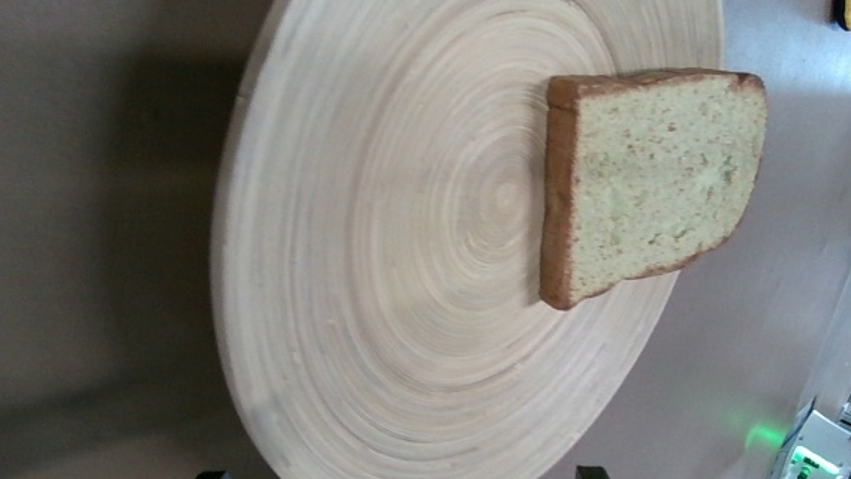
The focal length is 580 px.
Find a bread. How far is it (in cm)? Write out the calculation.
Position in the image: (652, 156)
Edge pixels: (650, 275), (658, 71)
Size in the image = sqrt((658 - 650)^2 + (275 - 71)^2) = 204 px
Physical size ≈ 10.9 cm
Depth = focal length * physical size / size in the image = 580 * 10.9 / 204 = 31.0 cm
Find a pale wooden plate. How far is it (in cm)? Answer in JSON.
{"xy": [406, 382], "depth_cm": 25.2}
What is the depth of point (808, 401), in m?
1.183
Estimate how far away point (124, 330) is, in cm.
17.8
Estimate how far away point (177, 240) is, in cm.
18.2
